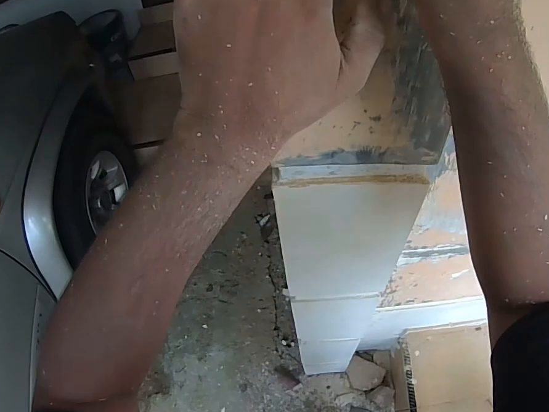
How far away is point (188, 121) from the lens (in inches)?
7.75

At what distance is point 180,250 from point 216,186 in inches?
1.76

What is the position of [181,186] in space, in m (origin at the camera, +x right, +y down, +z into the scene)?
(-0.051, -0.011, 0.202)

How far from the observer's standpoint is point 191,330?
1.531 m

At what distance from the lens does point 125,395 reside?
0.831 ft

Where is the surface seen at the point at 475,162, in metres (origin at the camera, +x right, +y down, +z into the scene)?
(0.117, -0.028, 0.199)

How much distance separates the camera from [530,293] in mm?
225

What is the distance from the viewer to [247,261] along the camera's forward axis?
1.670 m

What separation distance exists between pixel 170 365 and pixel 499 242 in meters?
1.536

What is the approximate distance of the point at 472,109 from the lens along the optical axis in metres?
0.167

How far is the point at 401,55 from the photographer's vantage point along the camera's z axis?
240 millimetres

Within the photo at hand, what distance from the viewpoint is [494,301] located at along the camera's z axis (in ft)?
0.884

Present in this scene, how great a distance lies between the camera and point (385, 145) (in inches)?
12.56

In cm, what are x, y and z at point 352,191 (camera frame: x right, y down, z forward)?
(7.7, -1.6, 37.2)
